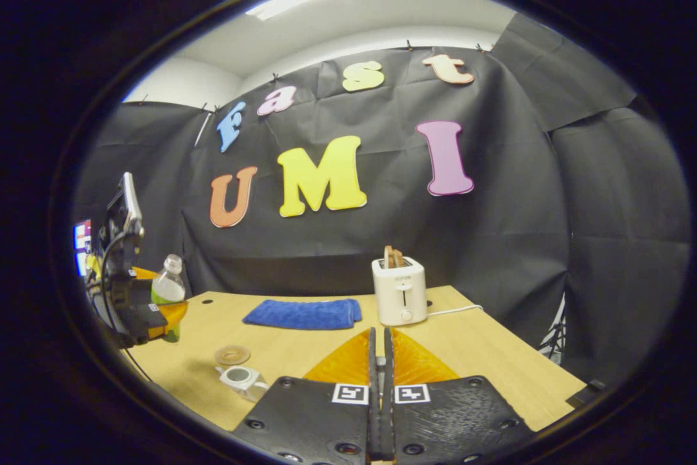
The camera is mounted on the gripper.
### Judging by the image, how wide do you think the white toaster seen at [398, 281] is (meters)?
roughly 0.121 m

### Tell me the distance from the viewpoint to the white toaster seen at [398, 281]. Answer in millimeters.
I'd say 485 mm.

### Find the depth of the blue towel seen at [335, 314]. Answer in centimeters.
Roughly 59.8 cm from the viewpoint.

